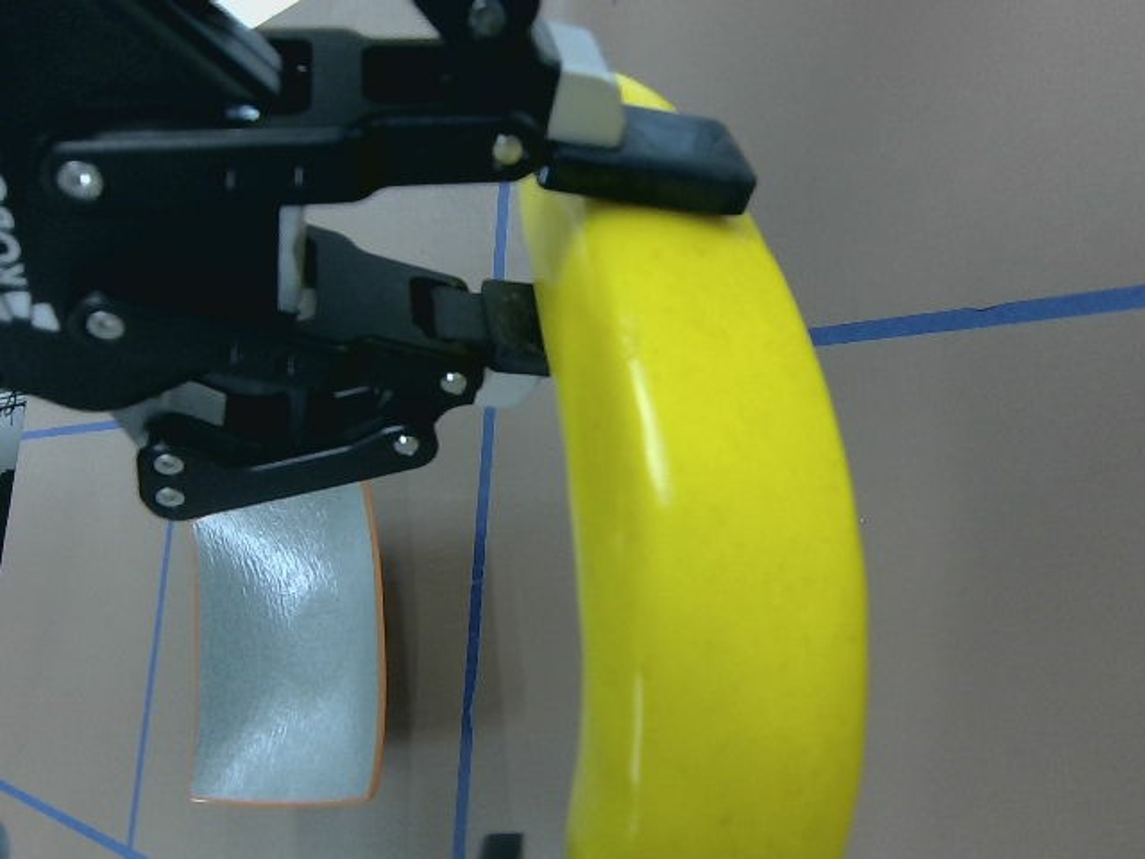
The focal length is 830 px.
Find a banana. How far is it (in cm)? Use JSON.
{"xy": [716, 535], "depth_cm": 13.0}
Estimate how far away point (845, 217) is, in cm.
42.7
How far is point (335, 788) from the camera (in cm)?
51.0
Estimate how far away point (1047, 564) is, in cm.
34.9
